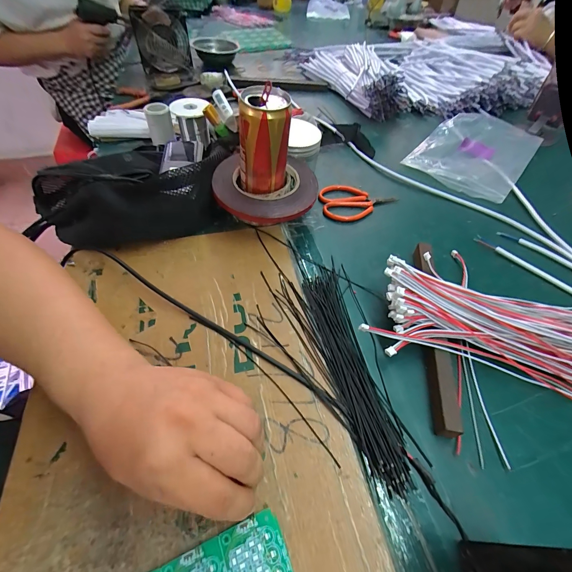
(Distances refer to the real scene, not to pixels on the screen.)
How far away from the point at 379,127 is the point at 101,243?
558 mm

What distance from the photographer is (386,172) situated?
0.51 meters

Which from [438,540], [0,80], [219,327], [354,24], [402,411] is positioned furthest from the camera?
[354,24]

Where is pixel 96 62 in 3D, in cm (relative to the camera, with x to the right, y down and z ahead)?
(-55.5, -65.3, 88.2)

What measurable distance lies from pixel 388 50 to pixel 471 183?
661mm

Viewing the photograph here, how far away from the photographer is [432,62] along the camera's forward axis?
0.77 metres

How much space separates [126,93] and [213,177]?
47.6 centimetres

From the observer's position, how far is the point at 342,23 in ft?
4.38

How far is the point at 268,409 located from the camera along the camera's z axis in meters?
0.26

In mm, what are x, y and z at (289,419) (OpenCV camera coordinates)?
(3, 113, 256)

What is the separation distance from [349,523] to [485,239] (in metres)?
0.37

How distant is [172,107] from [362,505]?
0.58 m

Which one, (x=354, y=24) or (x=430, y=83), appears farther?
(x=354, y=24)

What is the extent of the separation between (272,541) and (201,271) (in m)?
0.26

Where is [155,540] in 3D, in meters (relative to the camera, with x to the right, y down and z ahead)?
(-0.089, 0.173, 0.205)

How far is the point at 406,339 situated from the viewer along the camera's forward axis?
279mm

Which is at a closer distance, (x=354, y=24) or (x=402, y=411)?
(x=402, y=411)

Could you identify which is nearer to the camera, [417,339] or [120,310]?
[417,339]

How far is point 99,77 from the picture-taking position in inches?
37.07

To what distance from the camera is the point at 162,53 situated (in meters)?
0.68

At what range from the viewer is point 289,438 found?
248mm

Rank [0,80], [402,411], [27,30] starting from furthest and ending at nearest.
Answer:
[0,80] > [27,30] > [402,411]

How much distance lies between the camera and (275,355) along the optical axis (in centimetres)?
29.1
